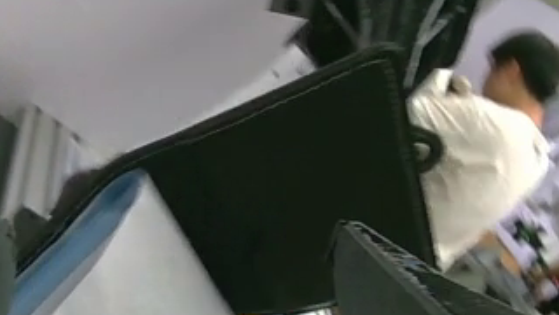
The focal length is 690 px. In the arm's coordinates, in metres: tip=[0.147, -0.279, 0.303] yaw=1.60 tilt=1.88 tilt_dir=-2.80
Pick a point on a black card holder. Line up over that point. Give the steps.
Black card holder: pixel (257, 181)
Going straight down, the gripper lands: below the picture
Offset right in the picture: about 0.024 m
Offset up in the picture: about 0.044 m
Picture right, in the arm's axes = (cos(yaw), sin(yaw)) = (cos(1.60), sin(1.60)) = (-0.029, 1.000)
Picture up, in the arm's axes = (-sin(yaw), cos(yaw)) = (-1.000, -0.029)
Move = offset right * picture right + offset up * picture up = 0.024 * (-0.029, 1.000) + 0.044 * (-1.000, -0.029) = (-0.045, 0.023) m
New position = tip + move = (0.147, -0.279) + (-0.045, 0.023) = (0.102, -0.256) m
Distance to move = sqrt((-0.045)^2 + 0.023^2) = 0.051 m
Lined up already (within 0.02 m)? 0.051 >= 0.02, so no
